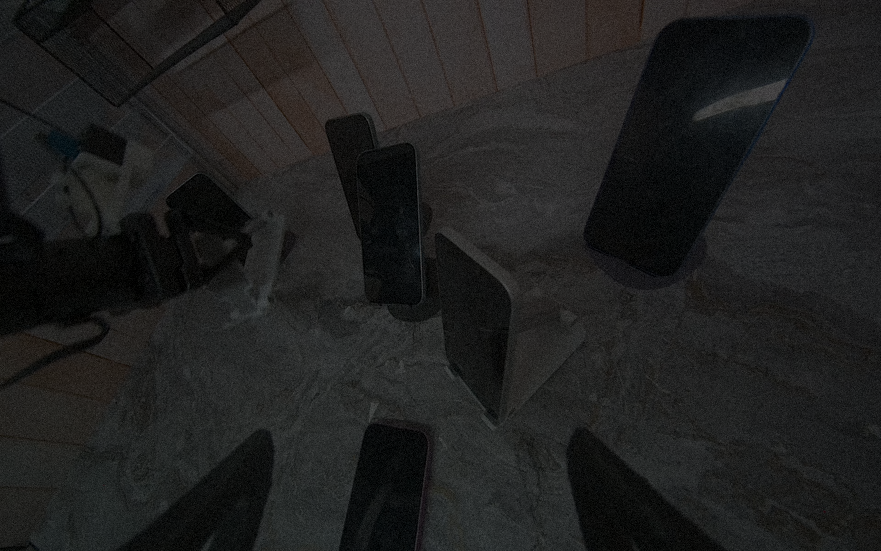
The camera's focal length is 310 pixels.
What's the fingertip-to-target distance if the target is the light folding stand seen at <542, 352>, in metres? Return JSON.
{"estimate_m": 0.208}

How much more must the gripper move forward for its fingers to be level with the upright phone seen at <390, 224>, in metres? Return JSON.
{"estimate_m": 0.230}

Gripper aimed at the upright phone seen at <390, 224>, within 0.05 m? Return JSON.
{"estimate": true}

